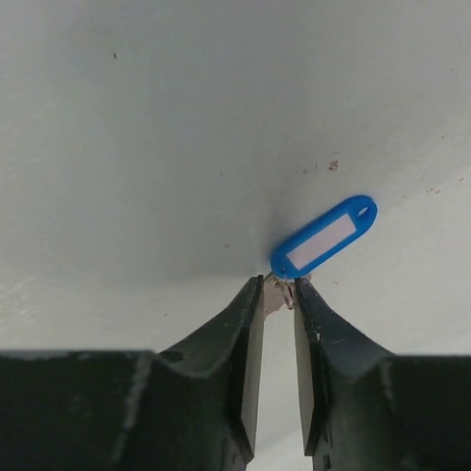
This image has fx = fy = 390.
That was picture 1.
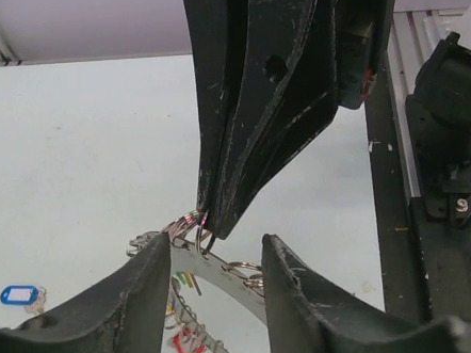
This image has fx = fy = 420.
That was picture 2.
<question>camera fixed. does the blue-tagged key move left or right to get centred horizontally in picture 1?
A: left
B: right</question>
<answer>A</answer>
